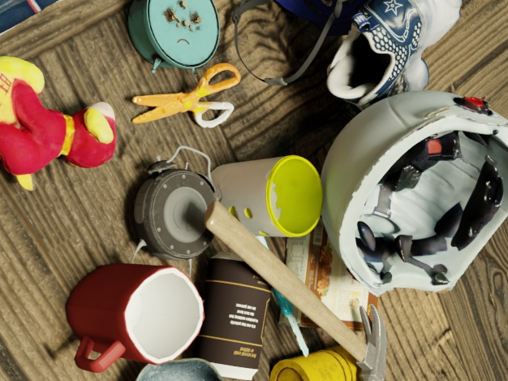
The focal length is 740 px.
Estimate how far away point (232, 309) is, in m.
0.761
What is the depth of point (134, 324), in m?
0.643
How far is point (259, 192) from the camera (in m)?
0.752
